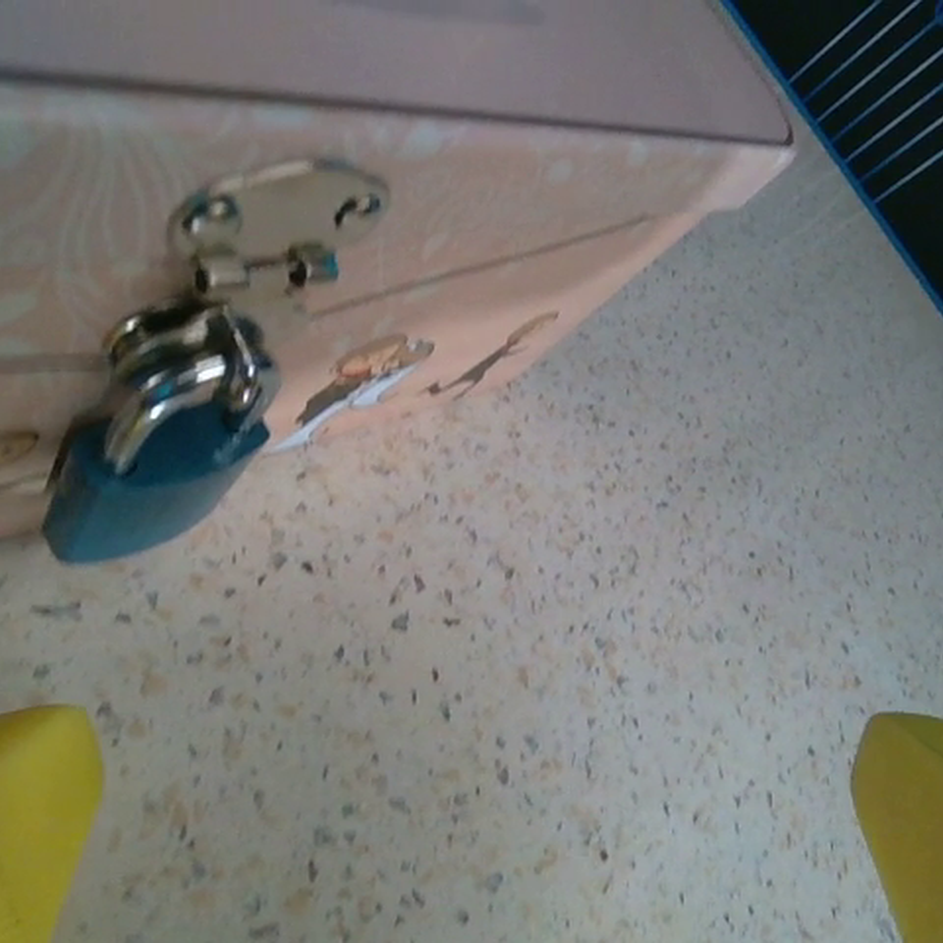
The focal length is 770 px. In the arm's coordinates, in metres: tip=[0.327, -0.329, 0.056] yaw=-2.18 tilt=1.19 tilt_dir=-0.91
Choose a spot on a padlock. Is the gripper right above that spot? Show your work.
Padlock: pixel (150, 472)
Spot straight below the gripper: (317, 810)
Error right in the picture ≈ -0.044 m
Error up in the picture ≈ 0.026 m
Picture right, in the arm's axes = (cos(yaw), sin(yaw)) = (cos(-2.18), sin(-2.18)) = (-0.572, -0.820)
Picture up, in the arm's axes = (-sin(yaw), cos(yaw)) = (0.820, -0.572)
Move = error right × picture right + error up × picture up = -0.044 × (-0.572, -0.820) + 0.026 × (0.820, -0.572) = (0.046, 0.021) m
New position = tip + move = (0.327, -0.329) + (0.046, 0.021) = (0.373, -0.308) m
Distance to move = √(0.046² + 0.021²) = 0.051 m
Lined up (within 0.02 m)? 0.051 ≥ 0.02, so no
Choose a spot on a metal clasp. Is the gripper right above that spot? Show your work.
Metal clasp: pixel (277, 217)
Spot straight below the gripper: (317, 810)
Error right in the picture ≈ -0.045 m
Error up in the picture ≈ 0.032 m
Picture right, in the arm's axes = (cos(yaw), sin(yaw)) = (cos(-2.18), sin(-2.18)) = (-0.572, -0.820)
Picture up, in the arm's axes = (-sin(yaw), cos(yaw)) = (0.820, -0.572)
Move = error right × picture right + error up × picture up = -0.045 × (-0.572, -0.820) + 0.032 × (0.820, -0.572) = (0.052, 0.019) m
New position = tip + move = (0.327, -0.329) + (0.052, 0.019) = (0.379, -0.310) m
Distance to move = √(0.052² + 0.019²) = 0.055 m
Lined up (within 0.02 m)? 0.055 ≥ 0.02, so no
